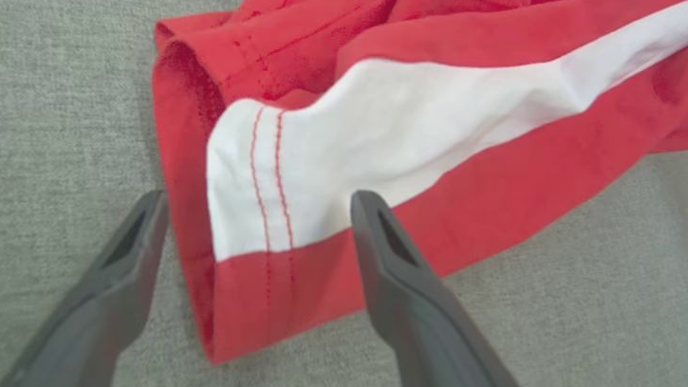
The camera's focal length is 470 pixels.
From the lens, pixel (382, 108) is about 4.4 in away.
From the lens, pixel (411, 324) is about 2.9 in away.
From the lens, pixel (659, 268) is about 9.3 in away.
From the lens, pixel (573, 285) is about 7.8 in away.
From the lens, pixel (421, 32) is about 4.9 in away.
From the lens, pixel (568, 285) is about 7.7 in away.
